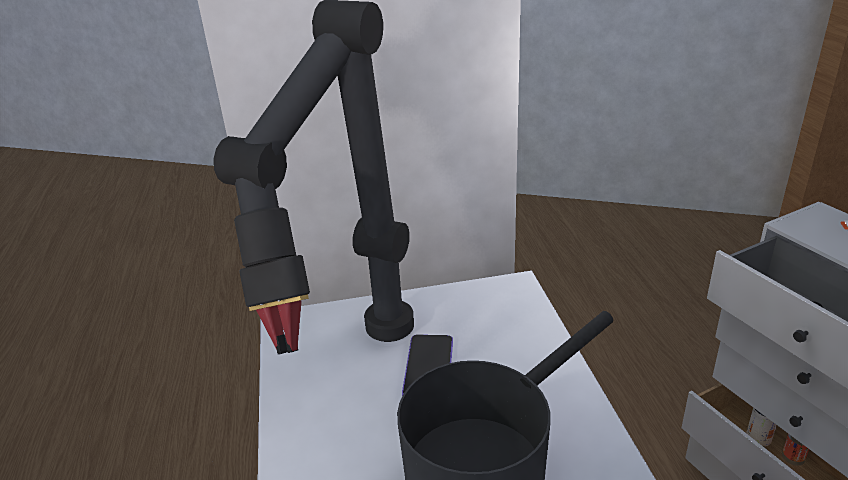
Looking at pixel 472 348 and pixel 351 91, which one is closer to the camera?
pixel 351 91

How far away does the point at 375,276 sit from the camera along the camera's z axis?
3.774 ft

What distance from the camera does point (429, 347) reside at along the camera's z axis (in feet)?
3.838

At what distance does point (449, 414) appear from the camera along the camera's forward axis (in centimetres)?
102.0

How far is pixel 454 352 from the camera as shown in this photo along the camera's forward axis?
3.832 feet

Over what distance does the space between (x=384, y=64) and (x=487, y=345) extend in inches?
21.15

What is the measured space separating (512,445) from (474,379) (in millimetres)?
108

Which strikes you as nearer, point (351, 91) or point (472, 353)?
point (351, 91)

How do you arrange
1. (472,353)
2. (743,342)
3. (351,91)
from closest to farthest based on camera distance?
(351,91) → (472,353) → (743,342)

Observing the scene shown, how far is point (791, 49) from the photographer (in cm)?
287.8

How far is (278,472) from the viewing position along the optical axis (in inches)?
38.16

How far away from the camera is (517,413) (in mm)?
988

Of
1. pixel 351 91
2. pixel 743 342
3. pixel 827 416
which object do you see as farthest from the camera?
pixel 743 342

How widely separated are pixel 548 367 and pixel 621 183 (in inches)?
103.46

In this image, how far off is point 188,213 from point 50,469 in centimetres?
167.3

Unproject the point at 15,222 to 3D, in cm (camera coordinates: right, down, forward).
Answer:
(-216.6, -9.3, 361.8)

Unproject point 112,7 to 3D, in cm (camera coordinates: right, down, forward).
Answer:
(-170.6, -127.3, 373.7)

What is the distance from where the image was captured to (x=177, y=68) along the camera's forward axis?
382.0cm

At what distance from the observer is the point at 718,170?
3234 millimetres

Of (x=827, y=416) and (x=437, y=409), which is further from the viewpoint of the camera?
(x=827, y=416)

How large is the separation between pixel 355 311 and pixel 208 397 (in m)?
1.373

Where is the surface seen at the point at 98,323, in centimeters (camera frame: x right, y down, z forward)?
(-134.7, 34.6, 282.5)

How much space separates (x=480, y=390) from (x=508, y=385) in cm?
4.8
